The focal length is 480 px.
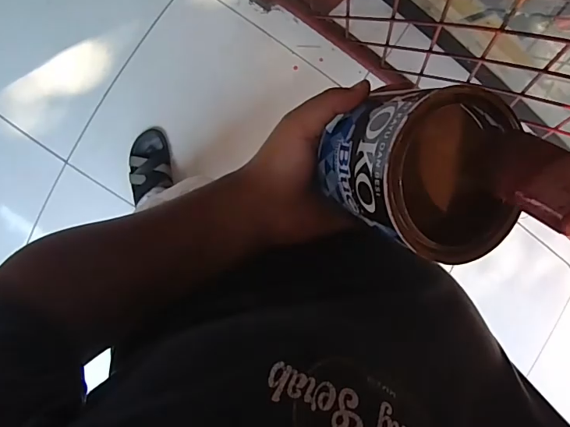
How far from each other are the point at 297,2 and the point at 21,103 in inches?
31.15

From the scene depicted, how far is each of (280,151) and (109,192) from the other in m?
1.02

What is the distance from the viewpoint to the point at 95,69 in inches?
47.76

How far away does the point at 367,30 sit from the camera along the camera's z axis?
1.29 meters

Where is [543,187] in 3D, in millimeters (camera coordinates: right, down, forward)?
(121, -13, 204)

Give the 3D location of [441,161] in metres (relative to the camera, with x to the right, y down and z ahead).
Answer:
(0.101, -0.034, 0.299)

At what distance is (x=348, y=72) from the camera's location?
1.33 m

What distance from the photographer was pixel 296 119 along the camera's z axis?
325 mm

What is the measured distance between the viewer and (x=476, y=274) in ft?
5.67

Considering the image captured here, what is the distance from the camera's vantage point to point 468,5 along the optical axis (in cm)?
117.9

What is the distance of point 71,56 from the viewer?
115.0 cm

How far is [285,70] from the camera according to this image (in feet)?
4.30

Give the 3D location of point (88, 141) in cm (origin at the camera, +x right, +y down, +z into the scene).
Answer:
(-54.2, -19.0, 122.2)

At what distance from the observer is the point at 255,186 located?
1.083 ft
